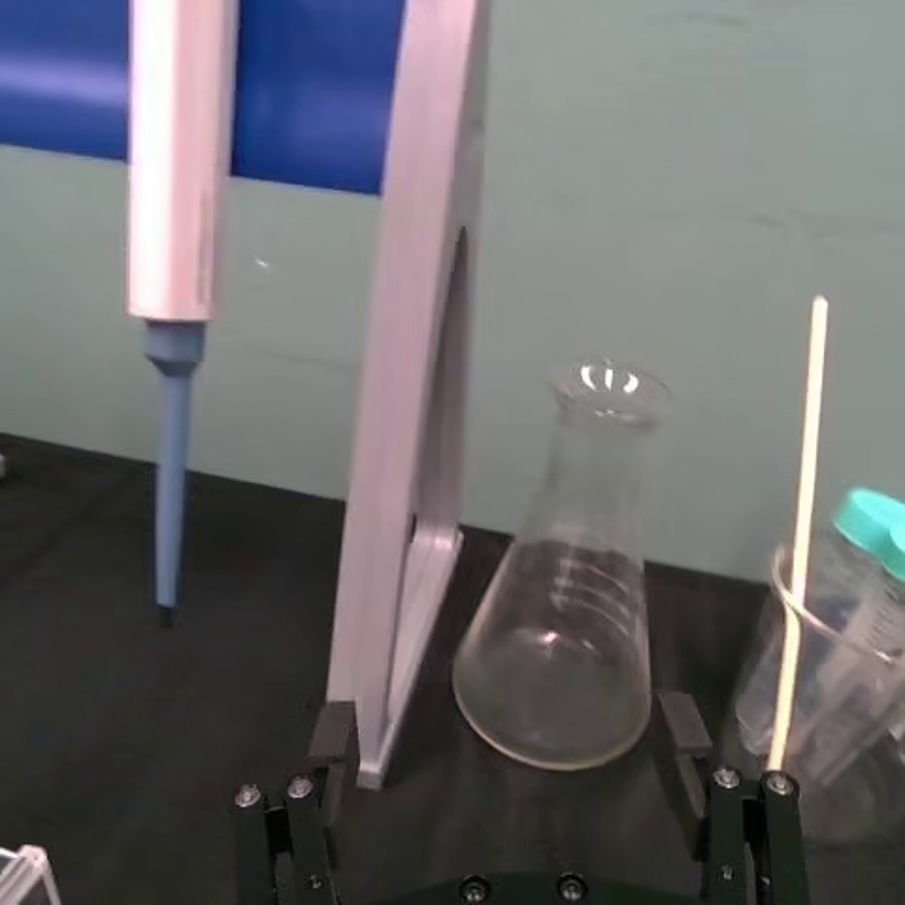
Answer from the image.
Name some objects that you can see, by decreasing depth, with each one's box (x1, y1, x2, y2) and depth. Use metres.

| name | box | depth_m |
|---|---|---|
| glass beaker | [452, 358, 669, 769] | 0.272 |
| white and blue pipette | [128, 0, 239, 624] | 0.203 |

